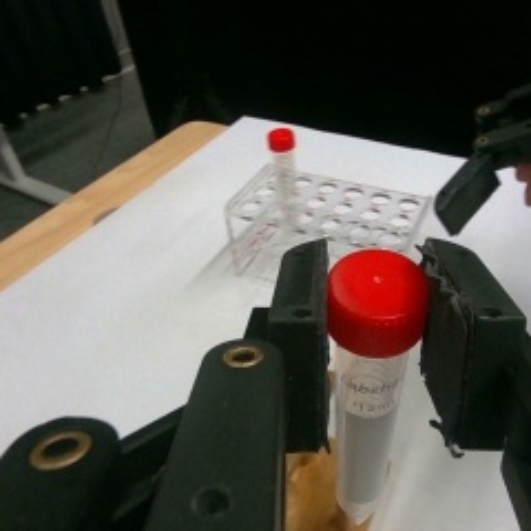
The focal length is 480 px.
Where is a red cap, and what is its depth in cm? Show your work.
Position in the image: (377, 293)
Endpoints: (378, 248), (378, 357)
Span in the image = 357 − 248 = 109 px
Real span ≈ 2.0 cm
Depth = focal length × real span ÷ span in the image = 480 × 2.0 ÷ 109 = 8.8 cm
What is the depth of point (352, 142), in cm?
62.1
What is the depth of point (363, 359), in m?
0.090
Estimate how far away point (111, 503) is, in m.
0.055
